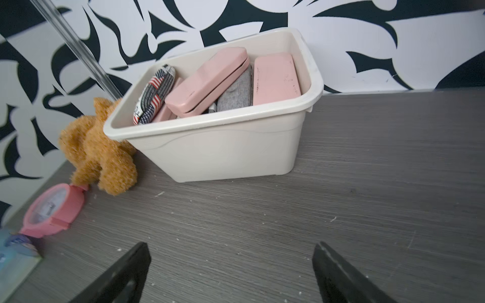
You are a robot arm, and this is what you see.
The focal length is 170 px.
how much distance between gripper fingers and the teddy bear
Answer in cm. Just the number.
39.2

